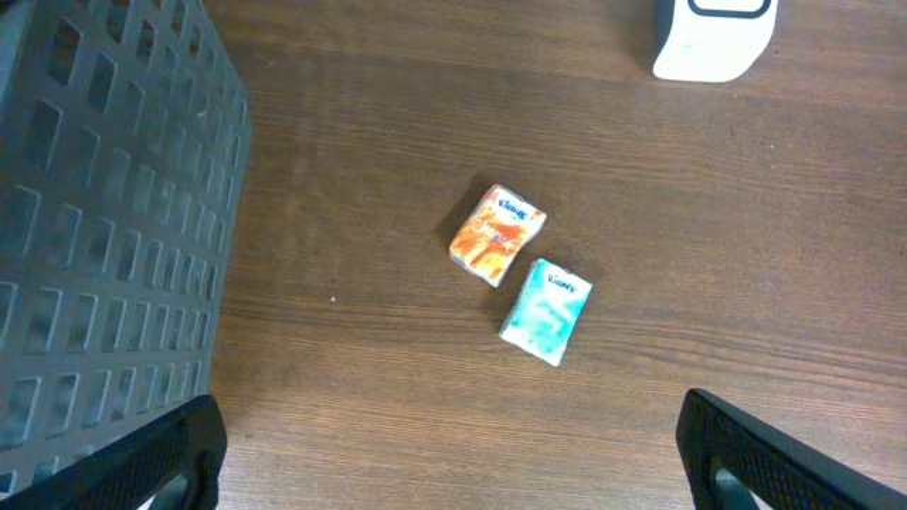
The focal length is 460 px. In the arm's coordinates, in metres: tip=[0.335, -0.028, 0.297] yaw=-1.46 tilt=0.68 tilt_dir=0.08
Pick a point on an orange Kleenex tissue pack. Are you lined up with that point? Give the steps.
Orange Kleenex tissue pack: pixel (505, 221)
Spot straight below the gripper: (443, 375)
Error right in the picture ≈ 0.052 m
Error up in the picture ≈ 0.129 m
Picture right, in the arm's axes = (cos(yaw), sin(yaw)) = (cos(-1.46), sin(-1.46)) = (0.111, -0.994)
Picture up, in the arm's axes = (-sin(yaw), cos(yaw)) = (0.994, 0.111)
Move = error right × picture right + error up × picture up = 0.052 × (0.111, -0.994) + 0.129 × (0.994, 0.111) = (0.134, -0.037) m
Target = tip + move = (0.335, -0.028) + (0.134, -0.037) = (0.469, -0.065) m
Length of the move = √(0.134² + (-0.037)²) = 0.139 m
Lined up (within 0.02 m)? 0.139 ≥ 0.02, so no
